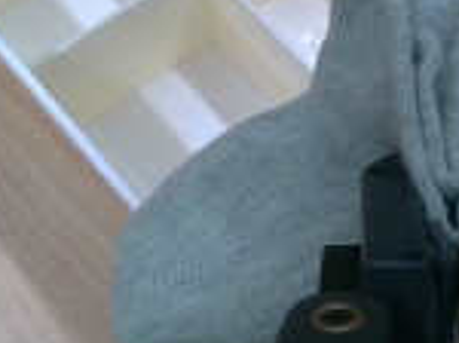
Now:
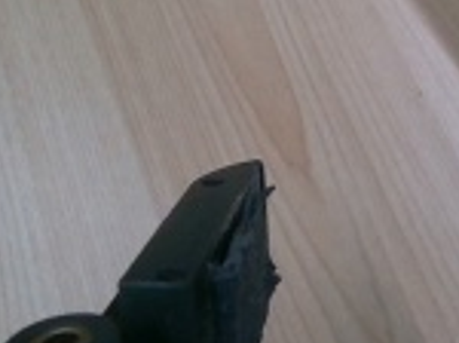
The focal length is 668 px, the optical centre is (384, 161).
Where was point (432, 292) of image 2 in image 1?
out of view
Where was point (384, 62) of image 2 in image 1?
out of view
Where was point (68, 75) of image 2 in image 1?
out of view
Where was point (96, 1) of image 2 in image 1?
out of view
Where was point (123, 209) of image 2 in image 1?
out of view
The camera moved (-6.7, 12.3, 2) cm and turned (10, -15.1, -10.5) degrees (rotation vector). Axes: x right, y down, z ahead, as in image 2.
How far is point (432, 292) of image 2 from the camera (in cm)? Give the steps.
In image 1: out of view, so can't triangulate
Depth ≈ 16.0 cm
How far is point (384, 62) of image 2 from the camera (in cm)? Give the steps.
In image 1: out of view, so can't triangulate
Depth ≈ 19.3 cm
